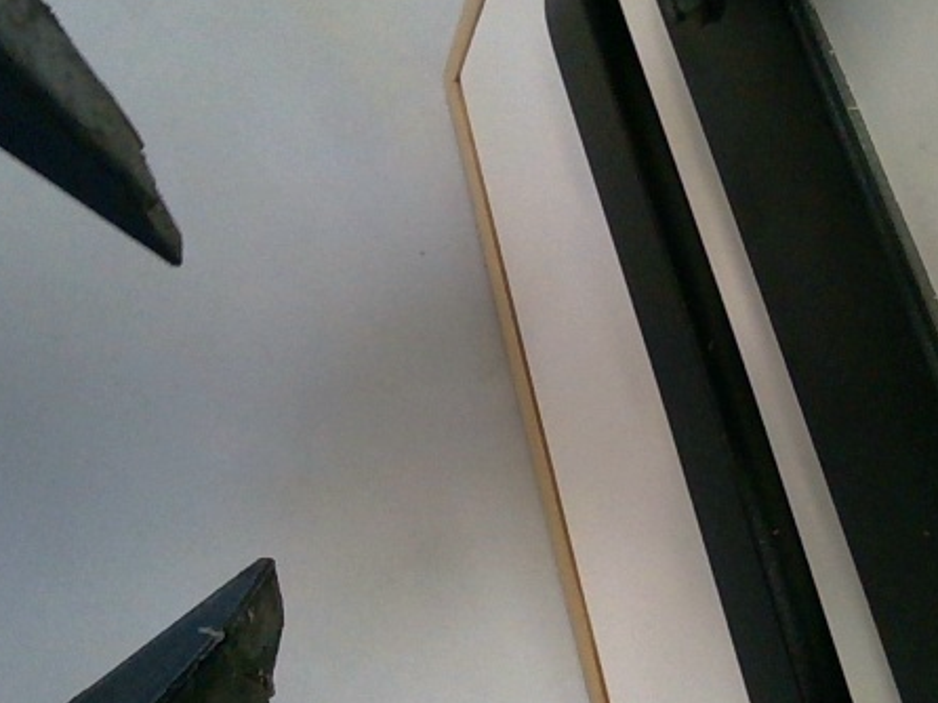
Q: Could you estimate how far the handle at (692, 386) is from the camera? Answer in a sentence.
A: The handle at (692, 386) sits about 4.4 inches away.
Q: The handle at (692, 386) relative to the end effector axis, up/down, as seen from the wrist camera? Answer in a sentence.
A: Moving 0.6 inches up aligns it.
Q: Is the handle at (692, 386) leftward or rightward of the gripper? Tell me briefly.
A: Right, judging by the image.
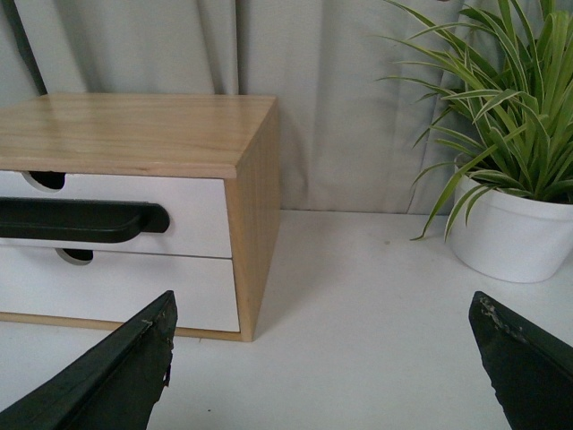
Q: Could you estimate how far the drawer at (193, 210) is from the camera? Answer in a sentence.
A: The drawer at (193, 210) sits about 12.0 inches away.
Q: Is the drawer at (193, 210) leftward or rightward of the gripper? Tell me briefly.
A: Left, judging by the image.
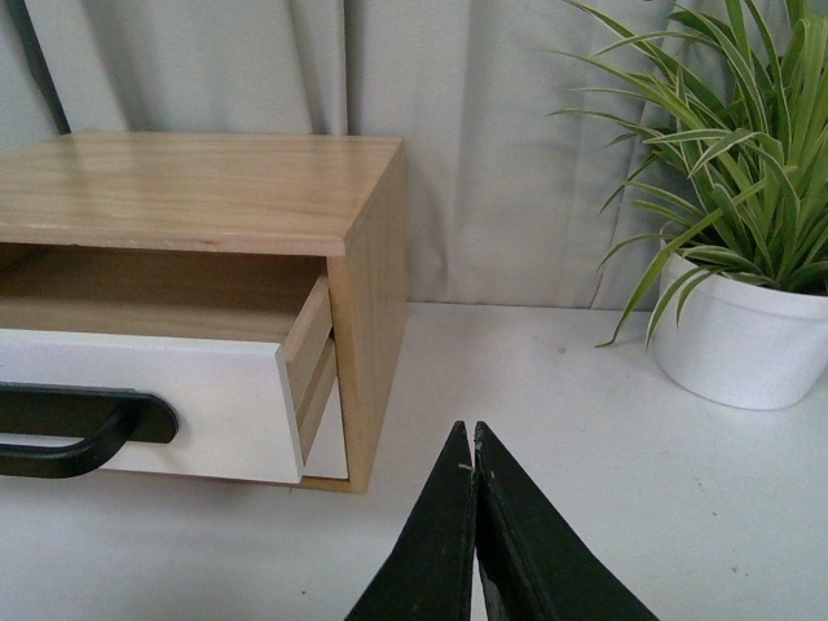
Q: Could you estimate how far the drawer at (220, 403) is from the camera? Answer in a sentence.
A: The drawer sits about 9.0 inches away.
Q: Is the handle leftward or rightward of the gripper? Tell me briefly.
A: Left, judging by the image.
